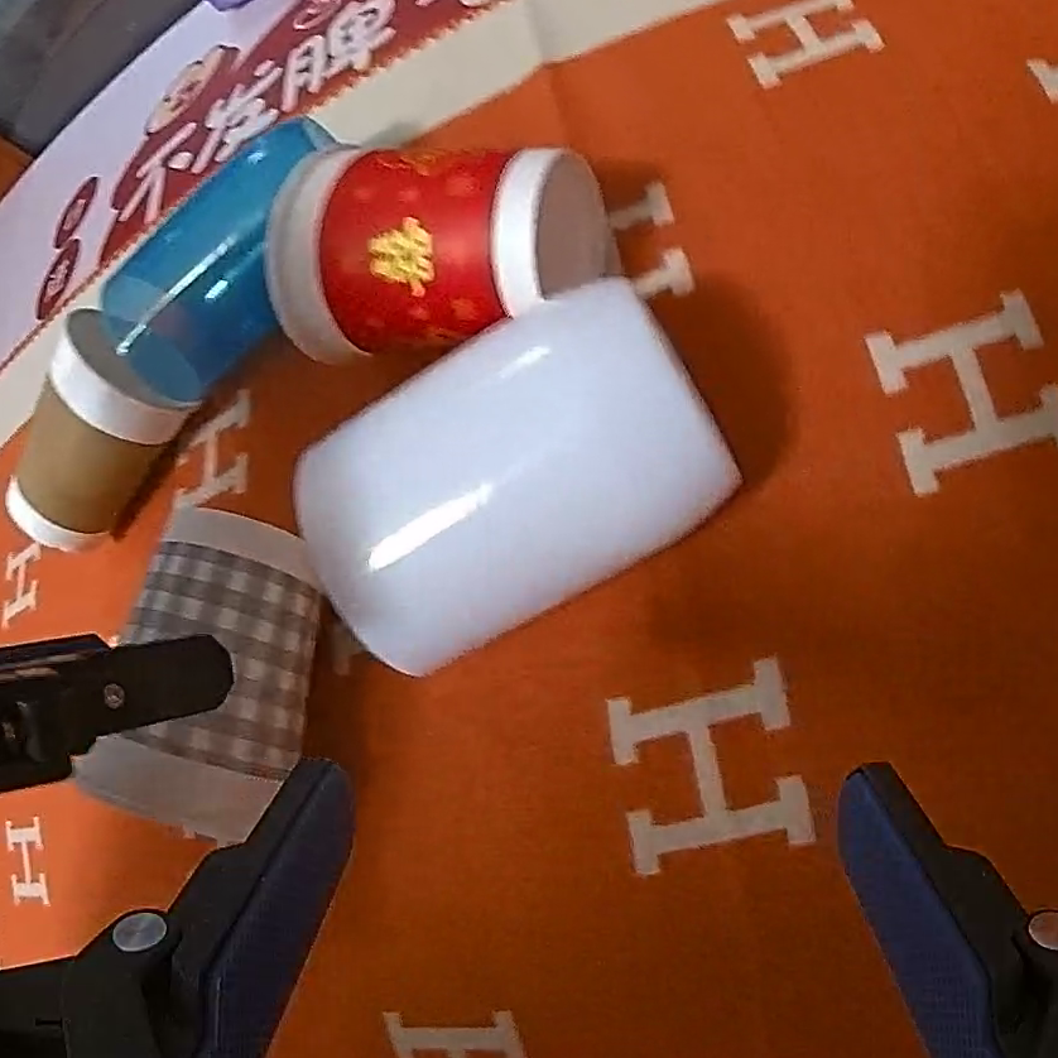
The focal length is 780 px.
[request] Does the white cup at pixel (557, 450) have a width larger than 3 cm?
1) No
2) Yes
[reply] 2) Yes
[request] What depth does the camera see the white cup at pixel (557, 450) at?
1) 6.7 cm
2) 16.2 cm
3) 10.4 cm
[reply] 2) 16.2 cm
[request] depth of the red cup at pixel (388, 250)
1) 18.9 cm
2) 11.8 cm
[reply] 1) 18.9 cm
